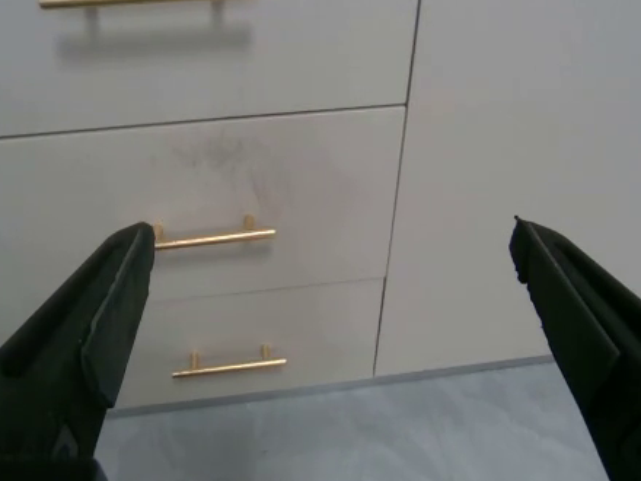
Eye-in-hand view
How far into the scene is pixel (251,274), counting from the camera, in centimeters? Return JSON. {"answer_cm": 53.7}
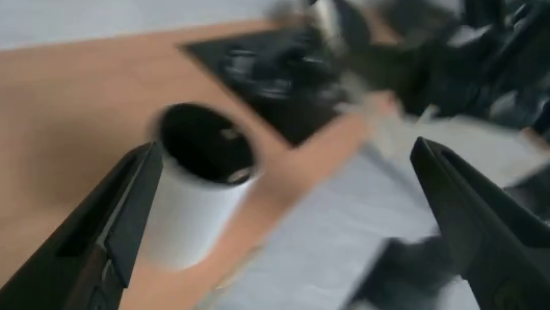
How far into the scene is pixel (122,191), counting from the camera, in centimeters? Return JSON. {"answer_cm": 9.8}
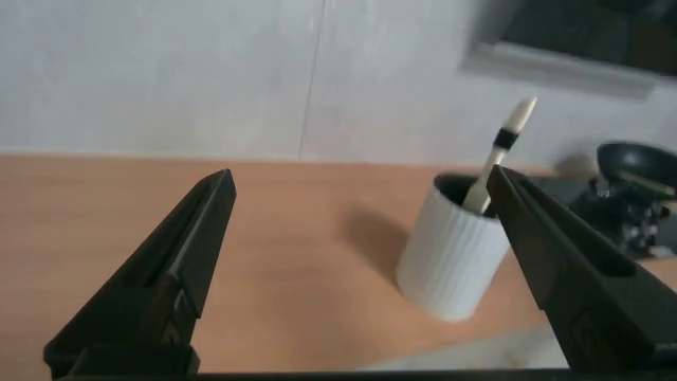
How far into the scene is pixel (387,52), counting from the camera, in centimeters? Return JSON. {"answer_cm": 80.6}
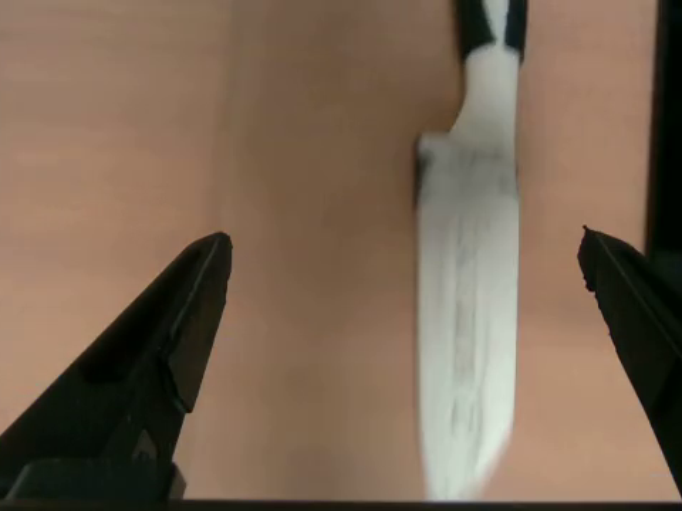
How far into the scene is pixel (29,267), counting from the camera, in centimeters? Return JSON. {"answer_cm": 25.0}
